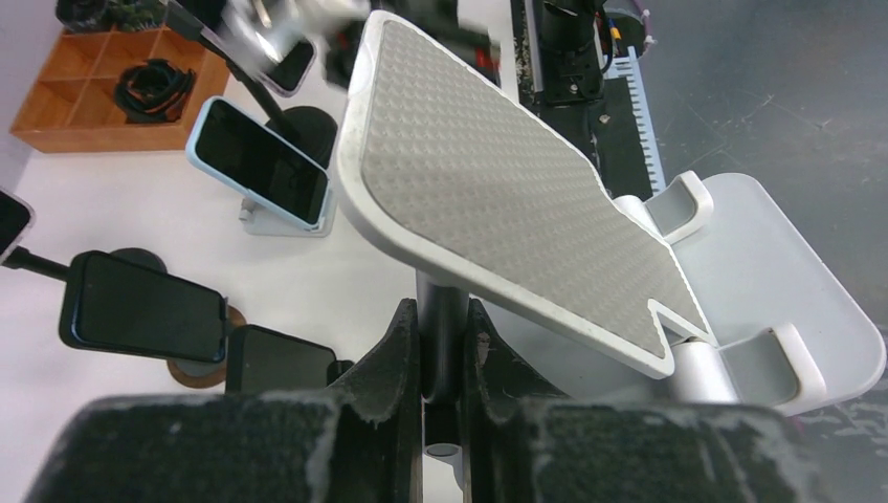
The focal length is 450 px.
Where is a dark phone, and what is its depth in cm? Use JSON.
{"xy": [137, 311], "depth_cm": 36.4}
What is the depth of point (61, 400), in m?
0.49
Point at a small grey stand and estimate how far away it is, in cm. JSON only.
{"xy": [263, 224], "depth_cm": 53.6}
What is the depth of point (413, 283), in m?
0.49
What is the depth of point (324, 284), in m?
0.50
